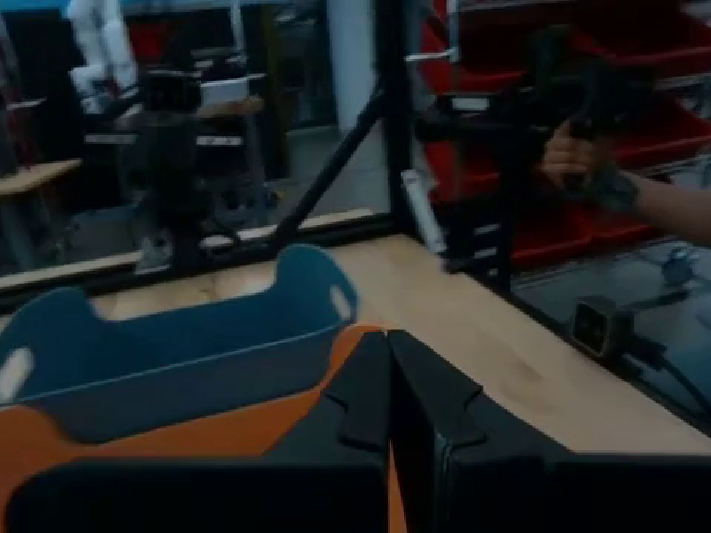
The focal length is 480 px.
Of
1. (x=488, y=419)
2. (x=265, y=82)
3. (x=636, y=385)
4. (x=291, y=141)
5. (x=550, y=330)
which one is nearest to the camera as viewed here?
(x=488, y=419)

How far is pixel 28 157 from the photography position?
114.11 inches

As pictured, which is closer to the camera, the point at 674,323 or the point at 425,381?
the point at 425,381

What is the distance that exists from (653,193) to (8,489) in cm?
80.9

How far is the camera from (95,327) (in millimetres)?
446

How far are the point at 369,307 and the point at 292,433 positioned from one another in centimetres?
53.8

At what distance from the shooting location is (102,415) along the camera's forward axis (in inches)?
11.45

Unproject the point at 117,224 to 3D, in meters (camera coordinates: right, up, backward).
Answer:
(-1.824, 0.324, -3.585)

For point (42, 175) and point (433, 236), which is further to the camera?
point (42, 175)

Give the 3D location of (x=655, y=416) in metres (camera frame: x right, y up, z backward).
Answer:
(0.239, -0.120, -0.389)

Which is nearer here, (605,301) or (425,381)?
(425,381)

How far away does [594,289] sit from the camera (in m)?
2.30

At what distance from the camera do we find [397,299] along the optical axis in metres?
0.61

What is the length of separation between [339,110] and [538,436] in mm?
5113

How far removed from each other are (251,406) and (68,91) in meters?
3.57

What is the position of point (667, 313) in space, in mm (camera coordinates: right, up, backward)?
(1349, -203, -2120)

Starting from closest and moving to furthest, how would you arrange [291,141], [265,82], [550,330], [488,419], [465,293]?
[488,419] < [550,330] < [465,293] < [265,82] < [291,141]

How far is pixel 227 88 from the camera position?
8.356ft

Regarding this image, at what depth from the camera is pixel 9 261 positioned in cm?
269.2

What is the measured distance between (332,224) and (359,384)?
2.592ft

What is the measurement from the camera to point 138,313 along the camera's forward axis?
0.64 meters

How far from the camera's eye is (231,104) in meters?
2.52

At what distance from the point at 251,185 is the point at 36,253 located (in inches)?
56.09
